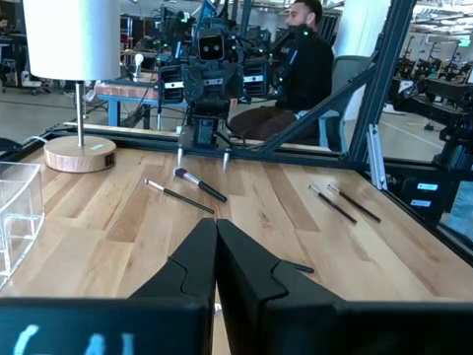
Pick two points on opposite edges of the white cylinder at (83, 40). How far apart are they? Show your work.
Actual span ≈ 14.7 cm
Endpoints: (28, 40), (118, 40)
Span in the image = 118 - 28 = 90 px
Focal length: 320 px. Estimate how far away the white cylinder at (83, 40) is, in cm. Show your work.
Distance from the camera = focal length * actual span / span in the image = 320 * 14.7 / 90 = 52.3 cm
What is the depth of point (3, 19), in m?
4.40
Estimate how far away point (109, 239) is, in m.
0.41
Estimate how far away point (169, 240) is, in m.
0.42
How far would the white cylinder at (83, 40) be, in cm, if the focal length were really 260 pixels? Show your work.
Distance from the camera = focal length * actual span / span in the image = 260 * 14.7 / 90 = 42.5 cm
